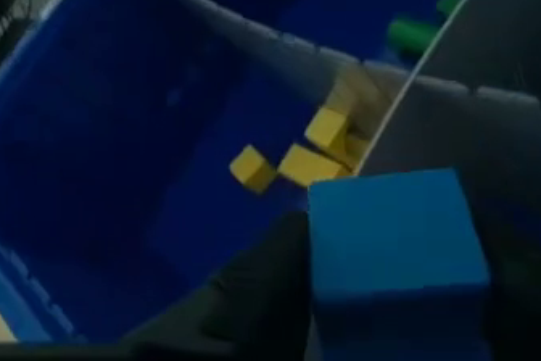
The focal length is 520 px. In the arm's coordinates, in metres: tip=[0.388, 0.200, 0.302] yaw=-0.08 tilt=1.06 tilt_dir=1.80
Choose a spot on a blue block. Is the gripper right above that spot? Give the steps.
Blue block: at (393, 237)
Going straight down, the gripper lands at: (397, 235)
Offset right in the picture ≈ 0.005 m
Offset up in the picture ≈ -0.007 m
Picture right, in the arm's axes = (cos(yaw), sin(yaw)) = (cos(-0.08), sin(-0.08)) = (0.997, -0.080)
Picture up, in the arm's axes = (-sin(yaw), cos(yaw)) = (0.080, 0.997)
Move = offset right · picture right + offset up · picture up = 0.005 · (0.997, -0.080) + (-0.007) · (0.080, 0.997) = (0.004, -0.007) m
Target = tip + move = (0.388, 0.200) + (0.004, -0.007) = (0.392, 0.193) m
Distance to move = √(0.004² + (-0.007)²) = 0.008 m
Lined up (within 0.02 m)? 0.008 < 0.02, so yes
